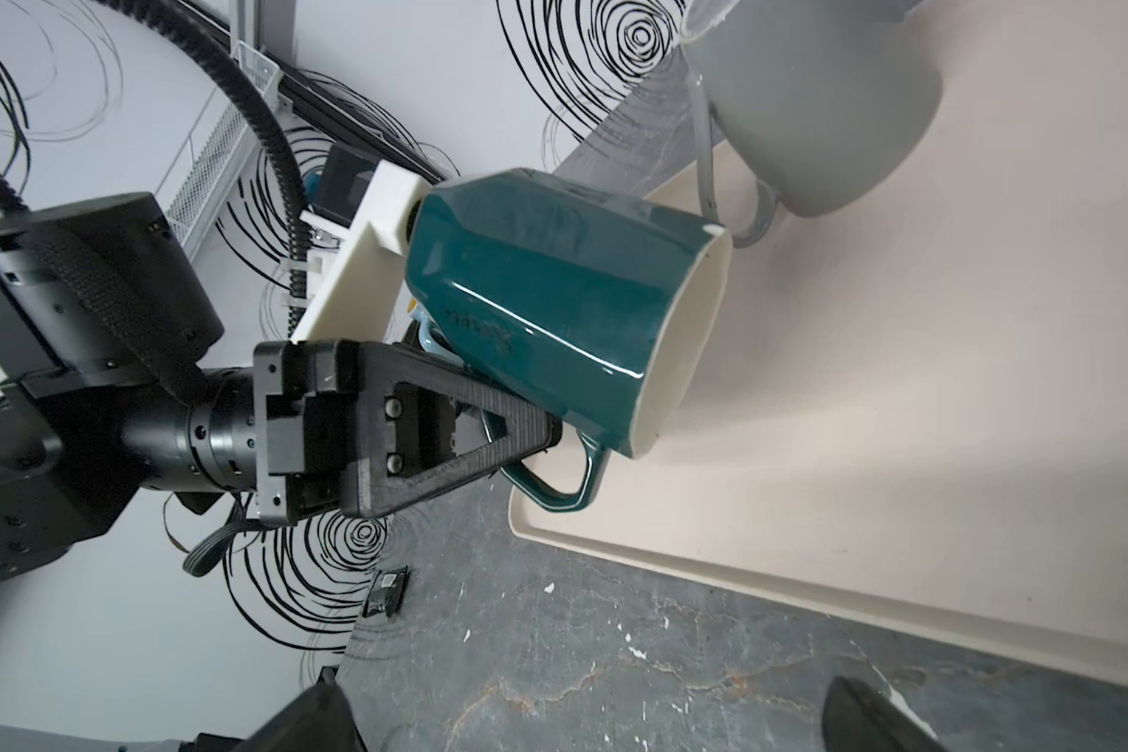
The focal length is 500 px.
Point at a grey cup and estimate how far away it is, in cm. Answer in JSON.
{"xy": [815, 82], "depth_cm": 20.6}
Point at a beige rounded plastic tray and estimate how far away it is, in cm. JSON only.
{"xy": [987, 439], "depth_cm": 16.0}
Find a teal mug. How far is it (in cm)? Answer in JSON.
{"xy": [568, 282], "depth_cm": 15.7}
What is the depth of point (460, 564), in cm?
47.1
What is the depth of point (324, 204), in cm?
20.8
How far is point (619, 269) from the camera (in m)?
0.151
